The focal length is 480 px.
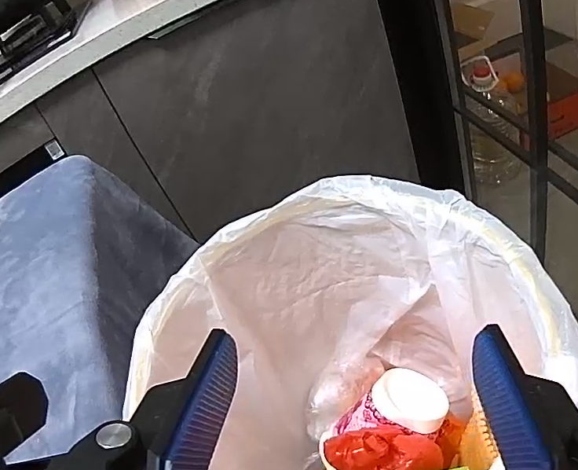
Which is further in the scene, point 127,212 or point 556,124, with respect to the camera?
point 556,124

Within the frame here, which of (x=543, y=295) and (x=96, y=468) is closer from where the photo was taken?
(x=96, y=468)

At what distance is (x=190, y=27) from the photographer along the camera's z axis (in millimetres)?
745

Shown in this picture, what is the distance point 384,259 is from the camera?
1.148 feet

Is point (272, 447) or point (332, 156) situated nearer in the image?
point (272, 447)

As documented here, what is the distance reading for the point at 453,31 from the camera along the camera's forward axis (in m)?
0.737

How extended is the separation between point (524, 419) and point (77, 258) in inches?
15.10

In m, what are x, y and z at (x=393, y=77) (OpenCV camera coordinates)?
(0.201, -0.312, 0.915)

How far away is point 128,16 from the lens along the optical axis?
27.84 inches

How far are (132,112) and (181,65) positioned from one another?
0.389 feet

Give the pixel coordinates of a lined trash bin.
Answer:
[348, 392]

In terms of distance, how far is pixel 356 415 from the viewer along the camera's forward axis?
0.310 m

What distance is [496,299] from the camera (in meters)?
0.279

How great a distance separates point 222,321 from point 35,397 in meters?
0.206

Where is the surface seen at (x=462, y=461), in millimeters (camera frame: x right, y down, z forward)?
(103, 142, 264)

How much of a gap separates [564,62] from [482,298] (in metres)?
0.400

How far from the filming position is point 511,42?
0.595m

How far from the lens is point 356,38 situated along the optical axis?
2.768ft
